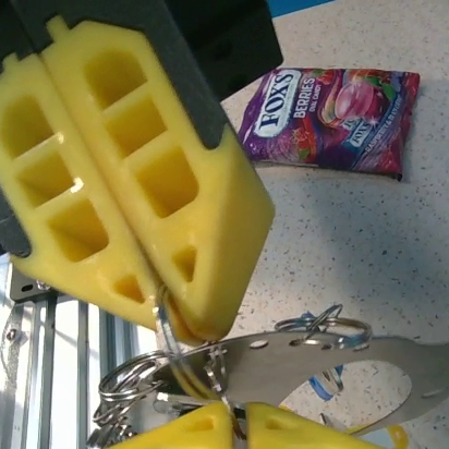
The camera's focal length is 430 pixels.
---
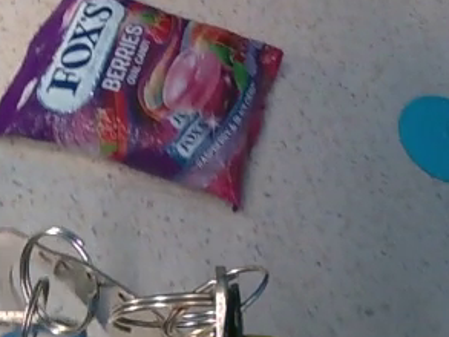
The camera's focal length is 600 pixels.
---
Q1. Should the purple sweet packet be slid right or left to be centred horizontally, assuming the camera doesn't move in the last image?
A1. Right

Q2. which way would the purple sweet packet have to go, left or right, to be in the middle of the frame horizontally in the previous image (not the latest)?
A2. Left

